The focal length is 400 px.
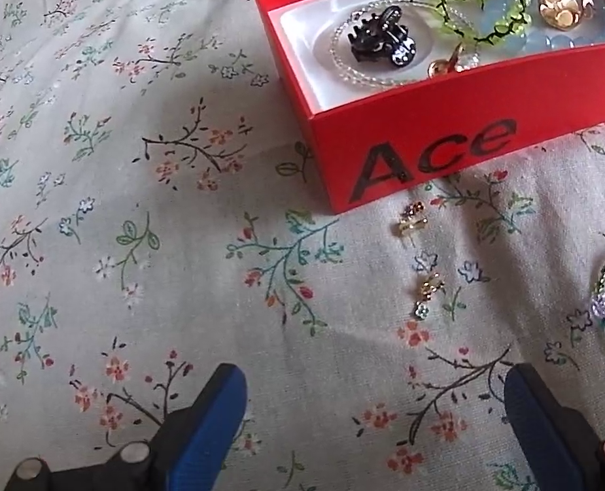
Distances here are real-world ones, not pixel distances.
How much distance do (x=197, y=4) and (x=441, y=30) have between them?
19.0 centimetres

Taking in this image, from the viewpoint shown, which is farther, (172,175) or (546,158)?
(172,175)

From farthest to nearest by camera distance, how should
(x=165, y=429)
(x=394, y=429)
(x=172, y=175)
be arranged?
(x=172, y=175) > (x=394, y=429) > (x=165, y=429)

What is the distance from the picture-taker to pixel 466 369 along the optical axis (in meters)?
0.126

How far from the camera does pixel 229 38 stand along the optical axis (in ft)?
0.683

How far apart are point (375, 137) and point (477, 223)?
0.191 feet

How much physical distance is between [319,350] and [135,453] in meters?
0.077

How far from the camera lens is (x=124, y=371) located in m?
0.146

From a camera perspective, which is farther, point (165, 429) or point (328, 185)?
point (328, 185)

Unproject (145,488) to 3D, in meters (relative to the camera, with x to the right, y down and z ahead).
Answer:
(-0.034, 0.047, 0.066)

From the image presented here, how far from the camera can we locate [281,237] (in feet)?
0.517

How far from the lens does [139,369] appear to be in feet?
0.477

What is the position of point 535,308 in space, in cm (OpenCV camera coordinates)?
(8.4, 2.2, 12.6)

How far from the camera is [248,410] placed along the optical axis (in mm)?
132

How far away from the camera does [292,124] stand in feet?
0.600

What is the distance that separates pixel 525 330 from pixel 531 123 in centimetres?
8.2

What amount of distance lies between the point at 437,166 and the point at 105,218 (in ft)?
0.486

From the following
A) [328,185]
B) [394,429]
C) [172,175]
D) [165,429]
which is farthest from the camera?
[172,175]

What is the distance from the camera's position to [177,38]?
23.0 centimetres

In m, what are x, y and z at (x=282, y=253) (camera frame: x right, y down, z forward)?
(-0.008, 0.003, 0.155)

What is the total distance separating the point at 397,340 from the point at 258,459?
64 millimetres

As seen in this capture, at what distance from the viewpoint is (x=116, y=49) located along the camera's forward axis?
23.9 centimetres

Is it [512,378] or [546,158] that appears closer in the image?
[512,378]
